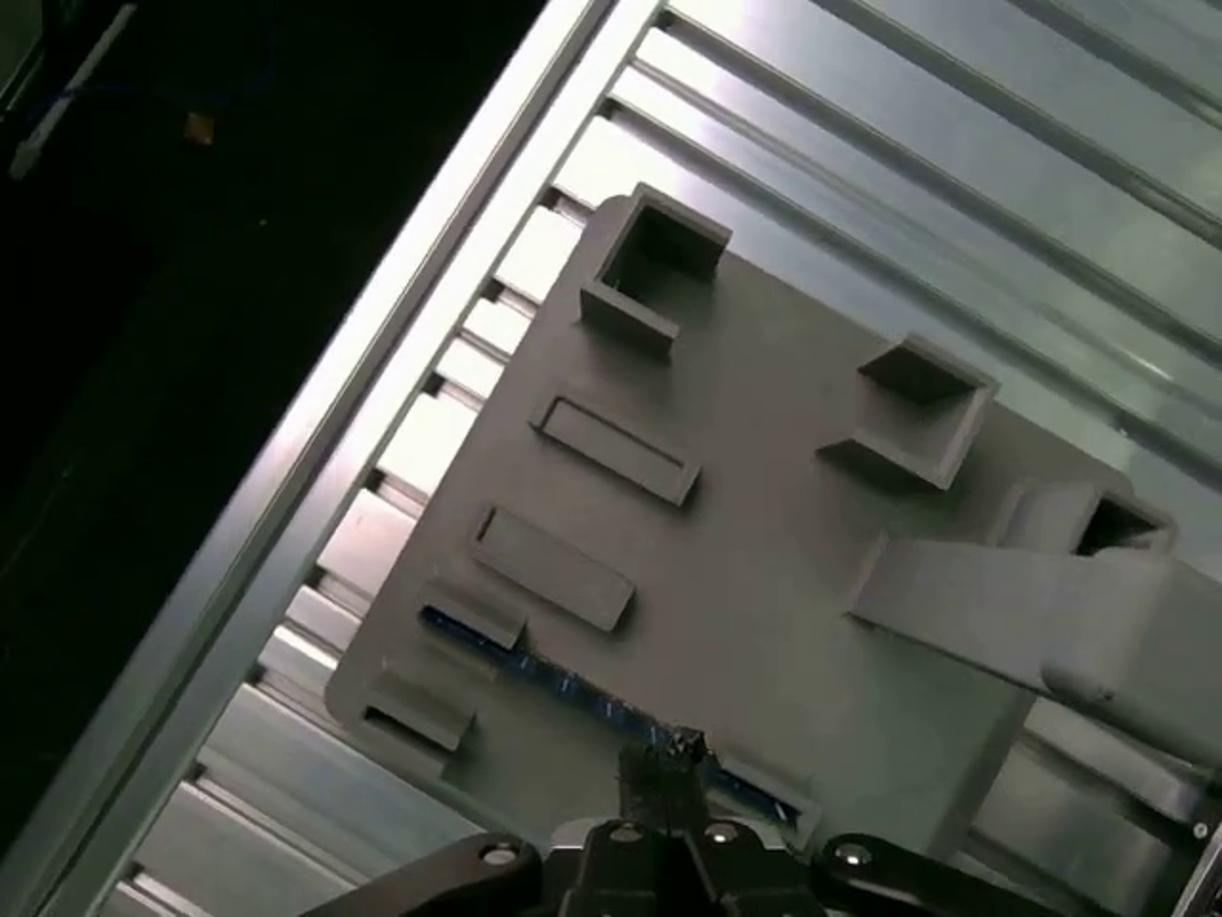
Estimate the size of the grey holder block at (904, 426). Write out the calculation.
Actual span ≈ 4.5 cm
Edges: (877, 482), (941, 352)
Apparent span = √((941 - 877)² + (482 - 352)²) = 145 px
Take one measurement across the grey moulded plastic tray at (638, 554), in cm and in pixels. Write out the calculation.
Actual span ≈ 21.6 cm
Edges: (463, 445), (1005, 748)
Apparent span = √((1005 - 463)² + (748 - 445)²) = 621 px
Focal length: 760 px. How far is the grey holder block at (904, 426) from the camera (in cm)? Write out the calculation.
Distance from the camera = focal length × actual span / apparent span = 760 × 4.5 / 145 = 23.6 cm
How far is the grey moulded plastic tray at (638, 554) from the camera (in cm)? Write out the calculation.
Distance from the camera = focal length × actual span / apparent span = 760 × 21.6 / 621 = 26.4 cm
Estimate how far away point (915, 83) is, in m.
0.28
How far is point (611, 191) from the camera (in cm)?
27.2
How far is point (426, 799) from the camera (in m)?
0.26
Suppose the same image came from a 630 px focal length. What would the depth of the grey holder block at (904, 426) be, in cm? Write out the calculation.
Distance from the camera = focal length × actual span / apparent span = 630 × 4.5 / 145 = 19.6 cm
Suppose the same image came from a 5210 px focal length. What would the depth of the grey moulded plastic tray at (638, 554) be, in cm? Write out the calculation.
Distance from the camera = focal length × actual span / apparent span = 5210 × 21.6 / 621 = 181.2 cm
